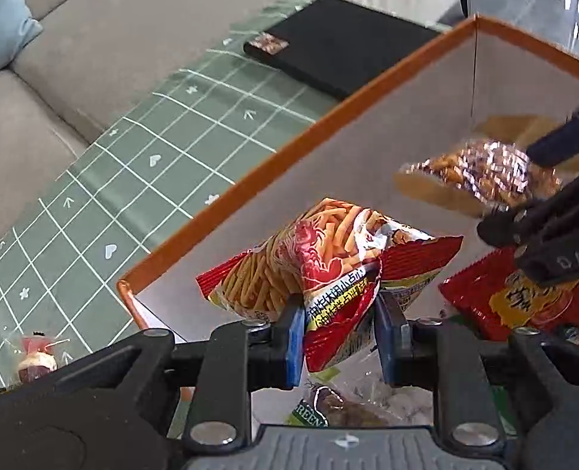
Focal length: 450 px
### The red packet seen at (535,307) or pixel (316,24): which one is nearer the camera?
the red packet seen at (535,307)

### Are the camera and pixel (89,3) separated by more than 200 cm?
no

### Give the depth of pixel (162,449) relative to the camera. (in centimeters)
5.9 cm

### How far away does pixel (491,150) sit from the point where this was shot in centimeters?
22.1 cm

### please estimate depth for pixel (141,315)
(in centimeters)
20.4 cm

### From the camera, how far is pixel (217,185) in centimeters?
39.5 cm

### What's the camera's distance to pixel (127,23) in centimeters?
63.1 cm

